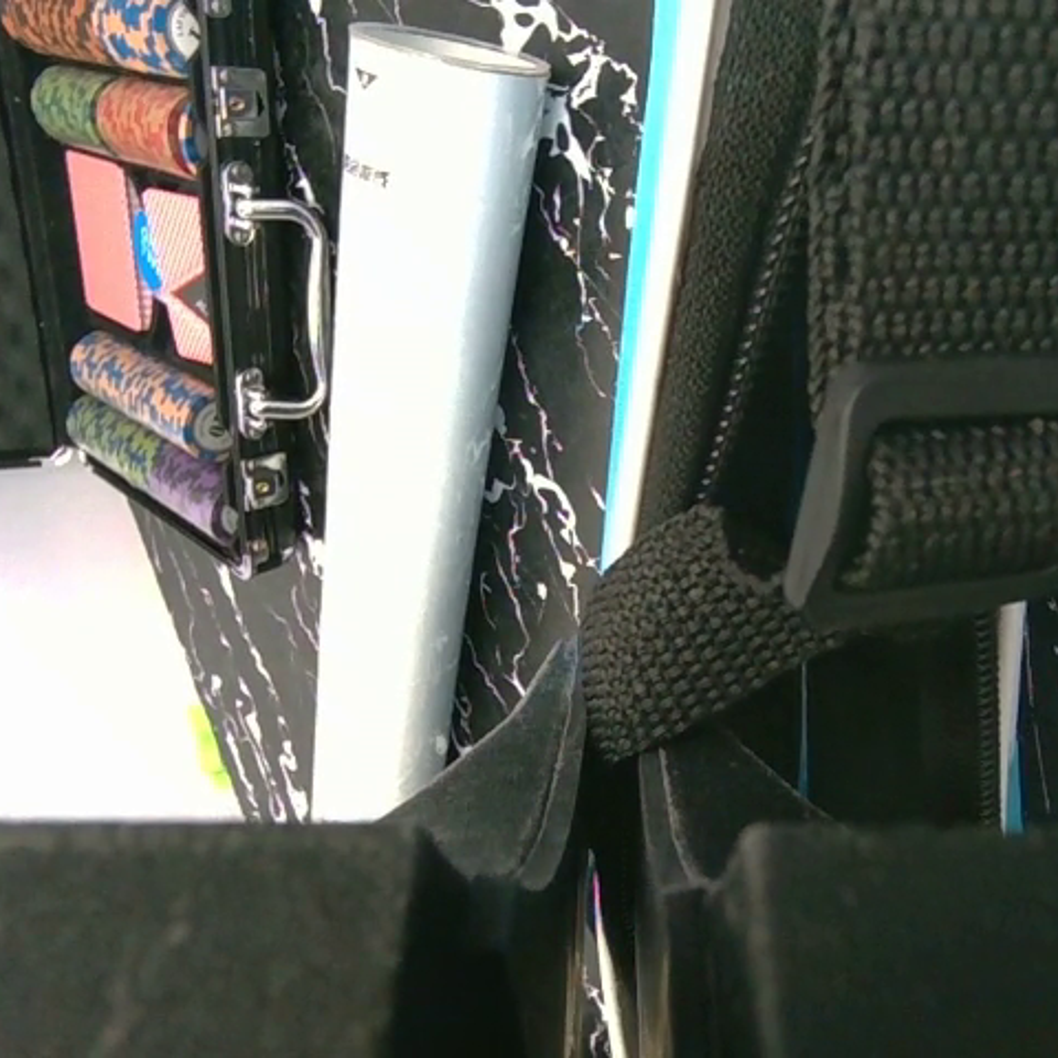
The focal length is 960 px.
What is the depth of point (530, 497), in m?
0.40
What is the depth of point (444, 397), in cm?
36.2
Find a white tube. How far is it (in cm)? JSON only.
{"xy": [446, 98], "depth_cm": 29.5}
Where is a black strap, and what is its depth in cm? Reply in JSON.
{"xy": [970, 122], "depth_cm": 7.5}
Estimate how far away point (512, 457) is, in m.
0.41
